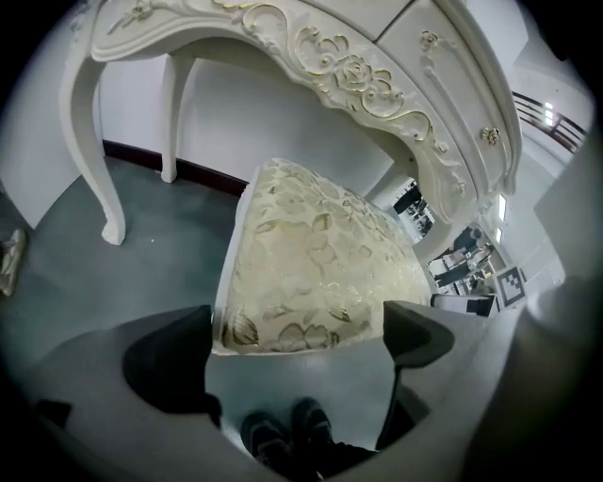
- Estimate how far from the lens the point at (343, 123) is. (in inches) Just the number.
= 17
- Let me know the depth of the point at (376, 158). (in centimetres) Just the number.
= 55
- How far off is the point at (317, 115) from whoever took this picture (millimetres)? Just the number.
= 420
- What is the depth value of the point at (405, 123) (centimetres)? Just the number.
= 12
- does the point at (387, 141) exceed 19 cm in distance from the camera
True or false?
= true
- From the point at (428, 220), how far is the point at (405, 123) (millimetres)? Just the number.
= 5796
